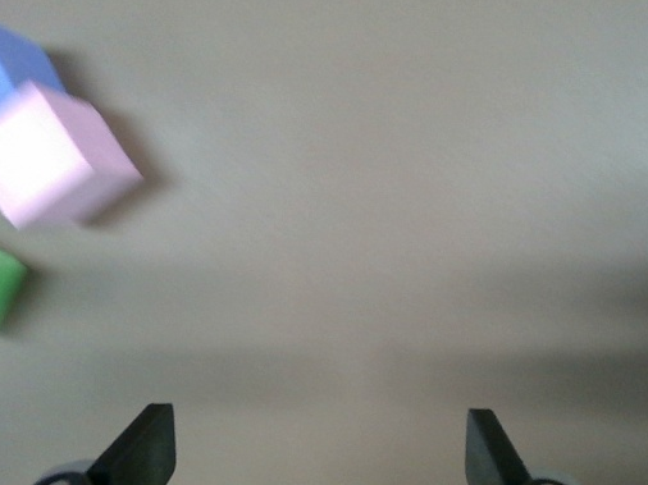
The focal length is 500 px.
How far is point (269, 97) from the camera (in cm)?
33.9
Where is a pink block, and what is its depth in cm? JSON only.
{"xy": [50, 163], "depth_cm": 29.5}
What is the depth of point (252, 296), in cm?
35.0
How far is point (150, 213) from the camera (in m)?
0.353
